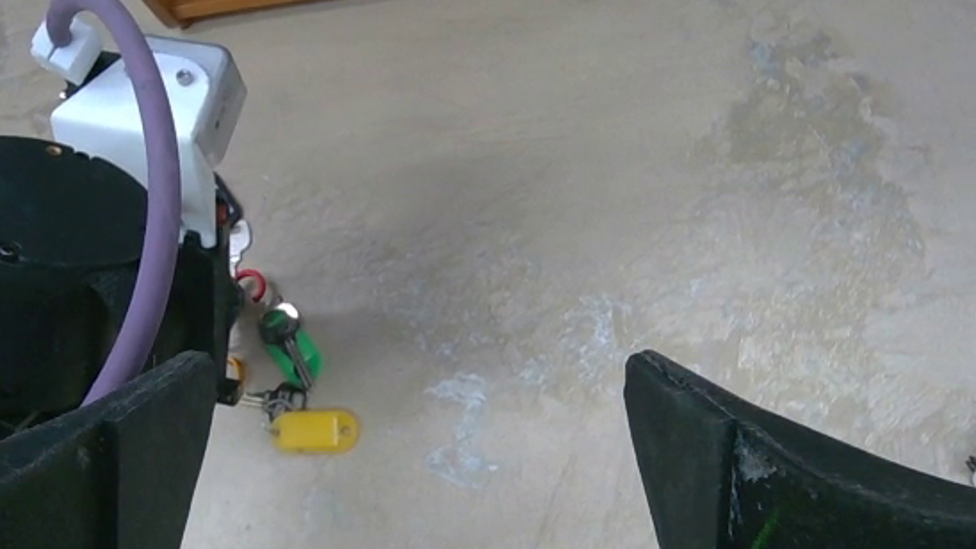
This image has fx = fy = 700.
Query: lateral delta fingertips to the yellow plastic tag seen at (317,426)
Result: left: 5.5 centimeters
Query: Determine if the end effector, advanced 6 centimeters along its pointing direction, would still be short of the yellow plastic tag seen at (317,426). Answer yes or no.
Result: yes
